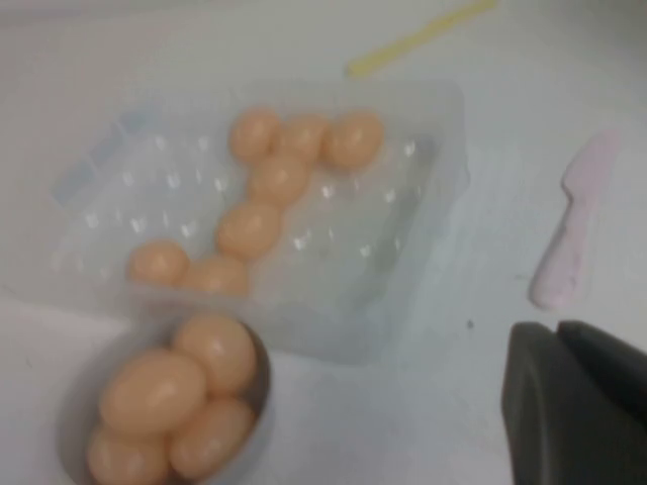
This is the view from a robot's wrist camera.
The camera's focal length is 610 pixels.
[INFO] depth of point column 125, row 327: 437 millimetres
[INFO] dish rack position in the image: not in the image
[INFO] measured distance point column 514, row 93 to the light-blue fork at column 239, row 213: no light-blue fork visible
